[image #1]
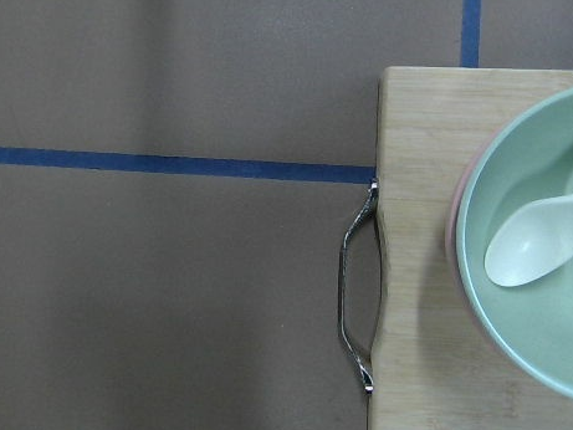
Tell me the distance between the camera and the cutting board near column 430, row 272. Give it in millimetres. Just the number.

318

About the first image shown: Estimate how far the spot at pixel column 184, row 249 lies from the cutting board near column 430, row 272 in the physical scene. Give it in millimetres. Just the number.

138

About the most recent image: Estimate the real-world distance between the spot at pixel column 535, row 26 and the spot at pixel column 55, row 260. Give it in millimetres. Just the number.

309

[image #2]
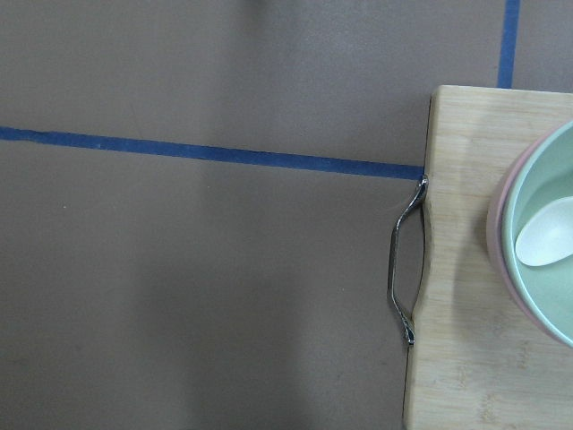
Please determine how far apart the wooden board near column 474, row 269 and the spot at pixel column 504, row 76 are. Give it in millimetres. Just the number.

139

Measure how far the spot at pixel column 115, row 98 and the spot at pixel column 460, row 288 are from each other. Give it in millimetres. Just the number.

282

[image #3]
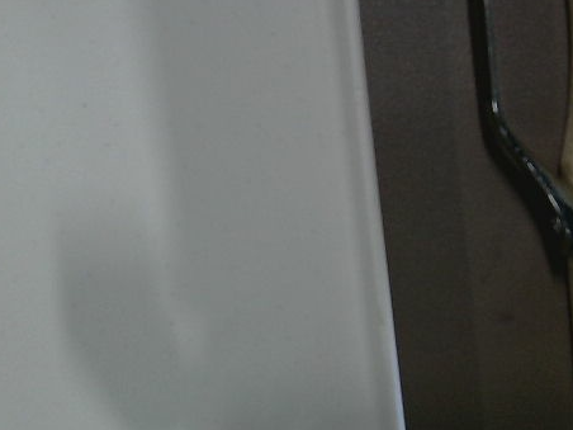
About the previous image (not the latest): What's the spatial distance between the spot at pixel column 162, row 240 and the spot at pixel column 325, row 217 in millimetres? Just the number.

122

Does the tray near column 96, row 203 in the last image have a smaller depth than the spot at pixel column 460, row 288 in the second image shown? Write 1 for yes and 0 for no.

1

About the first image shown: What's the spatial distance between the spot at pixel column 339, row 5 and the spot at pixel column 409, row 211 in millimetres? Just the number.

126

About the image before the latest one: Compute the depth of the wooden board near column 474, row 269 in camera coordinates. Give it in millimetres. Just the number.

280

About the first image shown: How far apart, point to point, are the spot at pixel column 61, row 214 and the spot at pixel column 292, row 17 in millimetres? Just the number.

179

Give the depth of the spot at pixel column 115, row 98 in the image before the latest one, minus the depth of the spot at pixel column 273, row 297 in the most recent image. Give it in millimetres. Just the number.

155

